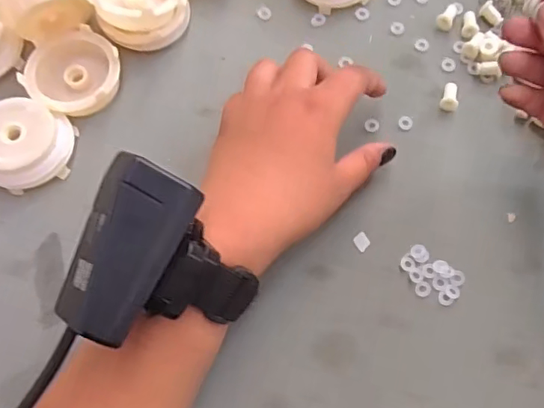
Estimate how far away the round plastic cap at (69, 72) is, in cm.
33.3
